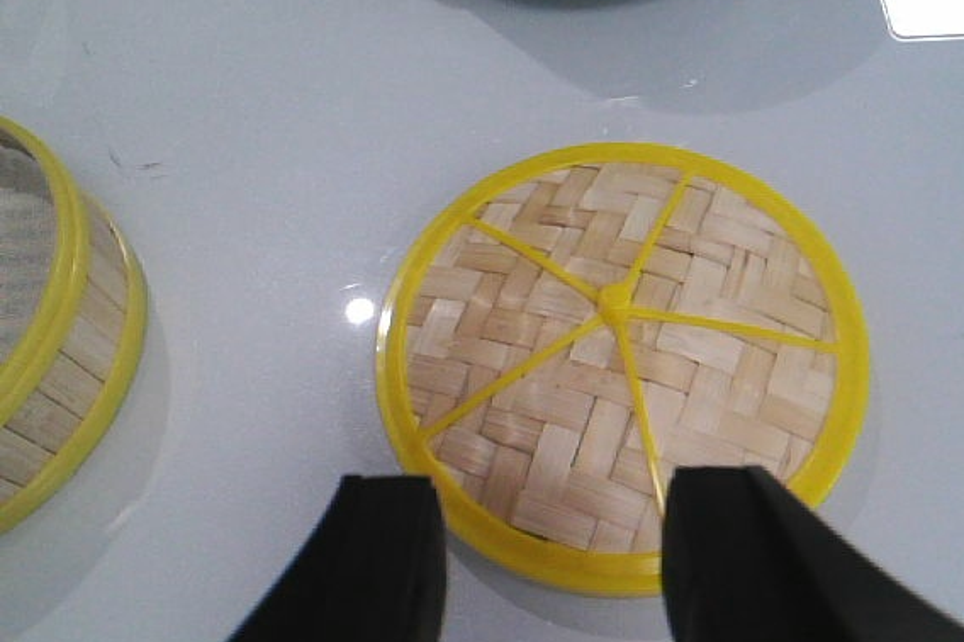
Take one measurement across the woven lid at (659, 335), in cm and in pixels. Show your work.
Actual span ≈ 21.5 cm
Edge pixels: (416, 469), (825, 244)
Apparent span = √((825 - 416)² + (469 - 244)²) = 467 px
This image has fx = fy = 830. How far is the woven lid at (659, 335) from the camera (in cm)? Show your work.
Depth = focal length · actual span / apparent span = 830 · 21.5 / 467 = 38.2 cm
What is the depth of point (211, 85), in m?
0.496
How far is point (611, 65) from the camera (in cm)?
48.7
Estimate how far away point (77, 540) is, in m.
0.366
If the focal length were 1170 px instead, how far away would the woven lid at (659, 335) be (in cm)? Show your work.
Depth = focal length · actual span / apparent span = 1170 · 21.5 / 467 = 53.9 cm
